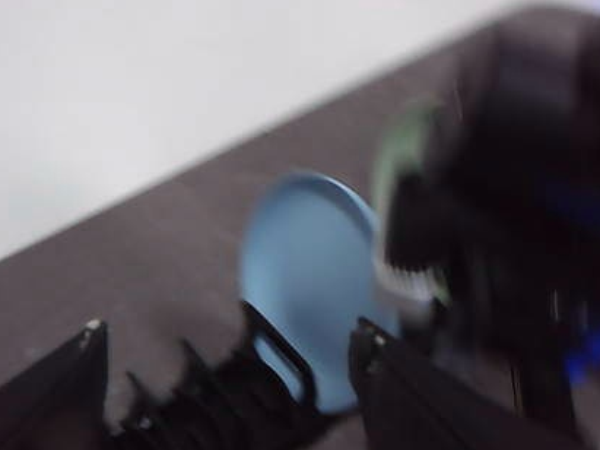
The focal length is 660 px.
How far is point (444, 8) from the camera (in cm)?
103.0
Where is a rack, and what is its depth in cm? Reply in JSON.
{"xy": [206, 418], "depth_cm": 57.4}
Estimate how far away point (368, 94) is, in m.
0.98
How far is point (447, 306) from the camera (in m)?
0.29
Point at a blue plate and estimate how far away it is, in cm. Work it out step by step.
Location: (314, 281)
Endpoints: (288, 176), (344, 410)
Apparent size = √((344 − 288)² + (410 − 176)²) = 241 px
True size ≈ 20.2 cm
Distance = focal length × true size / apparent size = 660 × 20.2 / 241 = 55.3 cm
